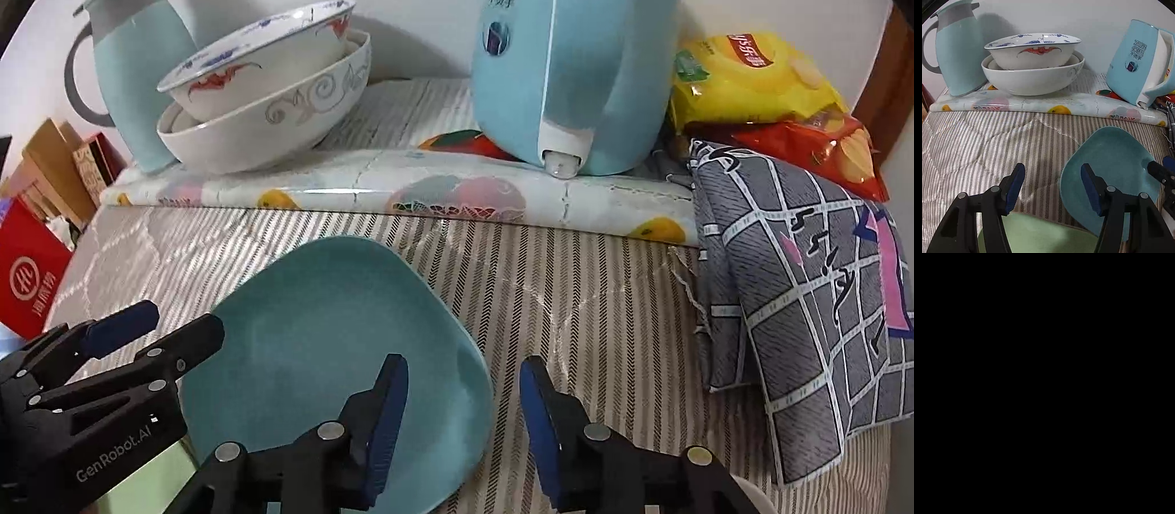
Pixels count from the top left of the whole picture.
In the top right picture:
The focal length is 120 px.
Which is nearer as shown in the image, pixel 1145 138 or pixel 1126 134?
pixel 1126 134

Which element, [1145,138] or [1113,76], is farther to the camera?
[1113,76]

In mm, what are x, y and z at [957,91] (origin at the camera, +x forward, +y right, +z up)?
(217, -219, 88)

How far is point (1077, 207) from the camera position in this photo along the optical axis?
0.107 m

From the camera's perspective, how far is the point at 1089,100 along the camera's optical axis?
0.195 m

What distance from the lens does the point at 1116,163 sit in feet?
0.484

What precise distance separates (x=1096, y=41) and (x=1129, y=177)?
0.330 meters

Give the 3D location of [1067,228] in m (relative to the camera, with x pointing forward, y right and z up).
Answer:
(0.082, 0.017, -0.096)

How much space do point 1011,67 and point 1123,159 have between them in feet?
0.715

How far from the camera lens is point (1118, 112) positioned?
18.4 centimetres

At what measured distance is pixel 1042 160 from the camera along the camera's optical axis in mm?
156

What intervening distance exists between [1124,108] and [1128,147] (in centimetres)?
7.6

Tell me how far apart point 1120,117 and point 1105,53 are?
215mm

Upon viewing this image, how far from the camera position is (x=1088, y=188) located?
8.6 centimetres

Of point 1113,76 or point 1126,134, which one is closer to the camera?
point 1126,134

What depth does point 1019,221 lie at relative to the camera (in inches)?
3.34

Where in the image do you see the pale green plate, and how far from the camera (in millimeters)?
(1039,233), 79 millimeters

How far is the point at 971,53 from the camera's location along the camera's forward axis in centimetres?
18.0
